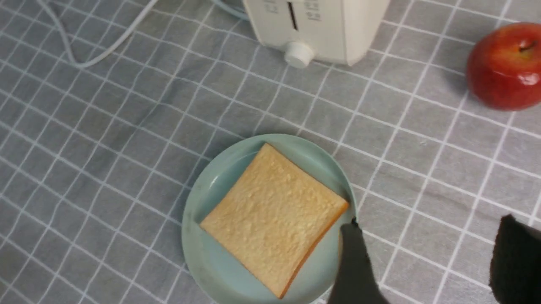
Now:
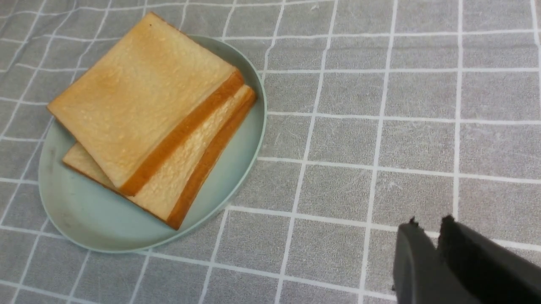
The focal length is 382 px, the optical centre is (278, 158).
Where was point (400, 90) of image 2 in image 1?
[471, 253]
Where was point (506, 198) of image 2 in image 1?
out of view
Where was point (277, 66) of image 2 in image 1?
[378, 190]
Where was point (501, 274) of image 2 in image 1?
on the gripper
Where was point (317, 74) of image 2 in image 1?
[408, 211]
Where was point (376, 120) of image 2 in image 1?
[445, 271]
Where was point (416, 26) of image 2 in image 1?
[501, 197]
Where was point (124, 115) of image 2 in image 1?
[258, 211]
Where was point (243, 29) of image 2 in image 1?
[357, 141]
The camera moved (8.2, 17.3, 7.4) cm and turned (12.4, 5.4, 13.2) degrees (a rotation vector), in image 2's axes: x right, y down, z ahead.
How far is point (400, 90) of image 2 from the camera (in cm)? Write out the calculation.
In image 1: (471, 253)
Lens distortion: small
With the camera's turn undone = (471, 253) rotated by (-12.4, -5.4, -13.2) degrees = (465, 294)
Disparity in y = 294 - 90 = 204 px
Pixels from centre = 294 - 158 = 136 px
Depth = (focal length * move down - pixels from centre * move ahead) / disparity = (382 * 17.3 - 136 * 7.4) / 204 = (6608.6 - 1006.4) / 204 = 5602.2 / 204 = 27.5 cm
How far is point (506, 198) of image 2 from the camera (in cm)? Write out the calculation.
In image 1: out of view, so can't triangulate
Depth by eye: about 22.6 cm
